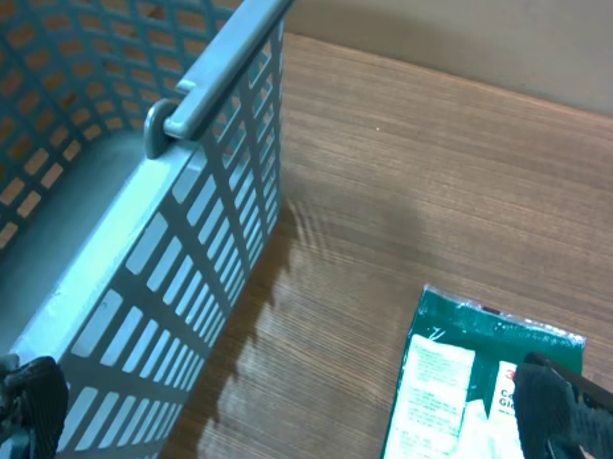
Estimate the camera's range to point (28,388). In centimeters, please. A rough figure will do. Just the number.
8
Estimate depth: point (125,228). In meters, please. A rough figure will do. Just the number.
0.13
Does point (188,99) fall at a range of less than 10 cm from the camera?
no
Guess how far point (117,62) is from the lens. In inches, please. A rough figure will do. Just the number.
15
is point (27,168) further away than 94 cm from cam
no
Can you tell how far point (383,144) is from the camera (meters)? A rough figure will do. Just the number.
0.48
